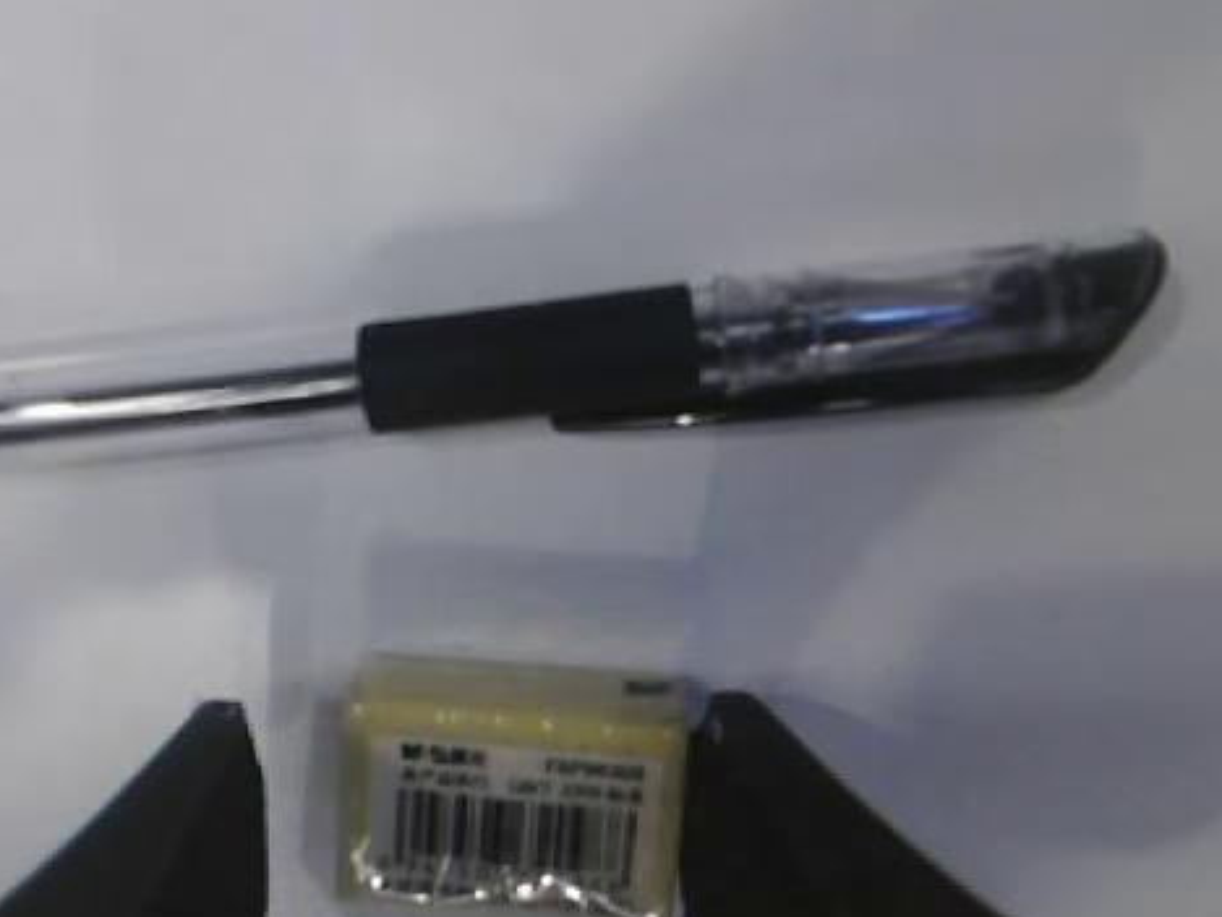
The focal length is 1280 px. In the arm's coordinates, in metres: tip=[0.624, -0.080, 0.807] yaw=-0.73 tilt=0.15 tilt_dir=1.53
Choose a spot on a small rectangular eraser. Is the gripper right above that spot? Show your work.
Small rectangular eraser: at (513, 790)
Where the gripper would land: (466, 734)
Error right in the image: about 0.005 m
Error up in the image: about -0.002 m
Image right, in the arm's axes = (cos(yaw), sin(yaw)) = (cos(-0.73), sin(-0.73)) = (0.745, -0.667)
Image up, in the arm's axes = (-sin(yaw), cos(yaw)) = (0.667, 0.745)
Move = error right * image right + error up * image up = 0.005 * (0.745, -0.667) + (-0.002) * (0.667, 0.745) = (0.002, -0.005) m
New position = tip + move = (0.624, -0.080) + (0.002, -0.005) = (0.626, -0.085) m
Length of the move = sqrt(0.002^2 + (-0.005)^2) = 0.005 m
Lined up (within 0.02 m)? 0.005 < 0.02, so yes
